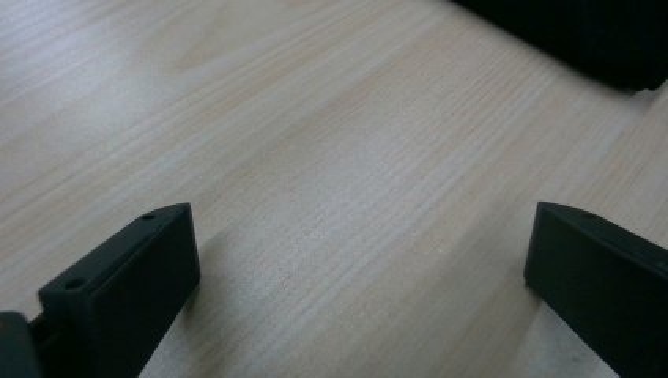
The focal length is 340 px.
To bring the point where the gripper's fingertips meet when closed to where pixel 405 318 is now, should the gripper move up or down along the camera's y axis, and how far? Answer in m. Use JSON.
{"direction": "down", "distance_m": 0.030}

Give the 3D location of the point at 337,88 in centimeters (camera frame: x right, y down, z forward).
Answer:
(0.2, -3.9, 13.4)

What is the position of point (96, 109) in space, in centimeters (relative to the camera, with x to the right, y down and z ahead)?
(-8.9, -3.0, 12.9)

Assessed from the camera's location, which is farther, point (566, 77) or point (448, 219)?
point (566, 77)

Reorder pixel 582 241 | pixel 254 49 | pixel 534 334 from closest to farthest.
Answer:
pixel 582 241
pixel 534 334
pixel 254 49

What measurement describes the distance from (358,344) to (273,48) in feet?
0.389

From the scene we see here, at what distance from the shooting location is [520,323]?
95mm

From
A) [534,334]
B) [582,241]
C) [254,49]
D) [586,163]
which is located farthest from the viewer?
[254,49]

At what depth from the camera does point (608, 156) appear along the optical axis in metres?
0.120

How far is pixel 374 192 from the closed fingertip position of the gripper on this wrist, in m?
0.006

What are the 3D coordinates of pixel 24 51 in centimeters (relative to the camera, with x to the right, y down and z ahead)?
(-12.9, -5.8, 14.2)

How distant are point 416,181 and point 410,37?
0.071 m

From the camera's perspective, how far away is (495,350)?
92mm

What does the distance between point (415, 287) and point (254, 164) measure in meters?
0.066

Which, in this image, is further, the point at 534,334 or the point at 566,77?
the point at 566,77

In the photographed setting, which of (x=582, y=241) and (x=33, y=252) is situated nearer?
(x=582, y=241)

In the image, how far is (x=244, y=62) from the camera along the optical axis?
14.0cm

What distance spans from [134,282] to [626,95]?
0.577 feet

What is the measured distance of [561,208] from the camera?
0.255 feet

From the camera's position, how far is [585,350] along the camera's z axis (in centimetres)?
9.2

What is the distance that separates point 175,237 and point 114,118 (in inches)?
3.09

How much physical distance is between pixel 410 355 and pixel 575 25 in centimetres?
14.6

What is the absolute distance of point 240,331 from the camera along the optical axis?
9.4 centimetres

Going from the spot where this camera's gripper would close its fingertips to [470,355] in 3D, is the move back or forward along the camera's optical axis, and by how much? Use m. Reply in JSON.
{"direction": "back", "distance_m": 0.021}

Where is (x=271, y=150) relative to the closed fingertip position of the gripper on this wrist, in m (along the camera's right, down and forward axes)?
(-0.032, -0.020, 0.008)

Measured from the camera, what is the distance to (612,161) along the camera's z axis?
11.9 centimetres

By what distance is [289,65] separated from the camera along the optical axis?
0.457 ft
